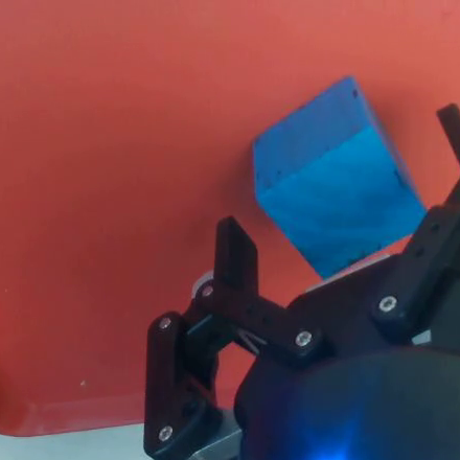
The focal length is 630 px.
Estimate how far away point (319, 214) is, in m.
0.236
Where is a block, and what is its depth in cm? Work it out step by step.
Pixel: (338, 194)
Endpoints: (270, 217), (392, 147)
Apparent size = √((392 − 270)² + (217 − 147)²) = 141 px
Real size ≈ 5.0 cm
Distance from the camera = focal length × real size ÷ apparent size = 630 × 5.0 ÷ 141 = 22.3 cm
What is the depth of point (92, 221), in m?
0.294
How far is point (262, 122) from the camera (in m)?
0.266
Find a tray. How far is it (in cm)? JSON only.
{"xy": [71, 158], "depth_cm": 27.4}
